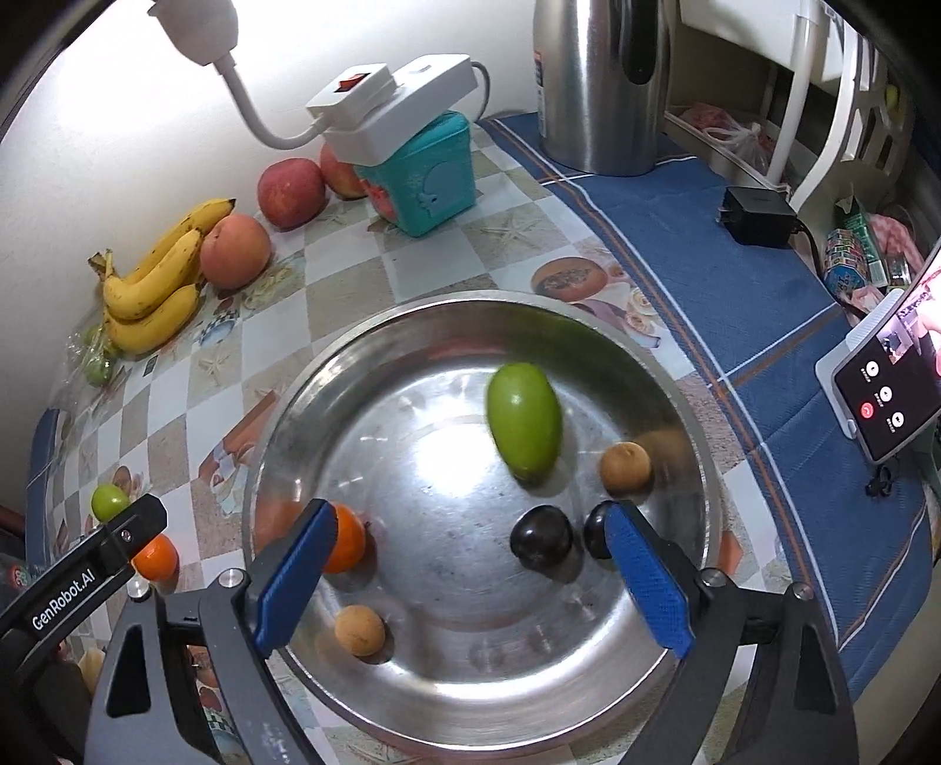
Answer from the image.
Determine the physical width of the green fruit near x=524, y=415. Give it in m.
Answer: Best guess: 0.034 m.
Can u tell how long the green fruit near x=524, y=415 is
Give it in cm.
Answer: It's about 5.5 cm long.
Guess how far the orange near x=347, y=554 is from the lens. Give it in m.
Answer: Approximately 0.155 m.
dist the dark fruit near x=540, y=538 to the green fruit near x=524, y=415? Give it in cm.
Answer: Close to 5.5 cm.
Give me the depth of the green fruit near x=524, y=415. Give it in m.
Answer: The camera is 0.160 m from the green fruit near x=524, y=415.
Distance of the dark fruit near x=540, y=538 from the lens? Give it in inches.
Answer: Somewhere near 5.7 in.
